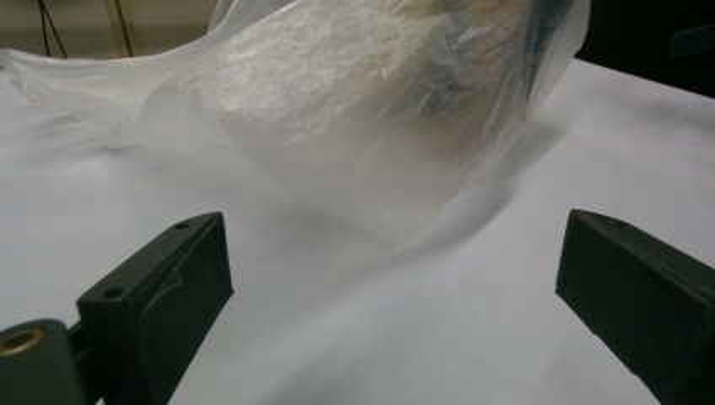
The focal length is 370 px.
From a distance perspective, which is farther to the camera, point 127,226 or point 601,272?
point 127,226

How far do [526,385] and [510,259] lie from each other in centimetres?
7.1

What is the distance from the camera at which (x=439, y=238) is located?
0.20 metres

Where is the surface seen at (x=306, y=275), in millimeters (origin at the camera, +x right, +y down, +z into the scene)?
(-25, 35, 175)

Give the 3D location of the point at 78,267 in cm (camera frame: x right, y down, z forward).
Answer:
(-12.8, 3.0, 16.6)

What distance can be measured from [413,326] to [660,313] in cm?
10.6

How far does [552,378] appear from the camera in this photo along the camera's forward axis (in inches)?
5.88

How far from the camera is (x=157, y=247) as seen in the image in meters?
0.07

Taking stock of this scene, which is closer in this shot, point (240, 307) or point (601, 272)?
point (601, 272)

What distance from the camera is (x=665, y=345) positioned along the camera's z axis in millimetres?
63

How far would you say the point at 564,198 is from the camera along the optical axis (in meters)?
0.25

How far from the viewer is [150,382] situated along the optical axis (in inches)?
2.44

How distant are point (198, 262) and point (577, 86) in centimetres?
49.1

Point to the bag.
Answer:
(363,108)

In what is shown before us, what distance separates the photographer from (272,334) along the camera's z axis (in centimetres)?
14.9

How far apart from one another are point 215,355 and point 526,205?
0.663 feet

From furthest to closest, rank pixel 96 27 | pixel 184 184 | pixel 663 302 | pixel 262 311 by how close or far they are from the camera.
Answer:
pixel 96 27
pixel 184 184
pixel 262 311
pixel 663 302

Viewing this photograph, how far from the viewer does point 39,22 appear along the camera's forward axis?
1026mm
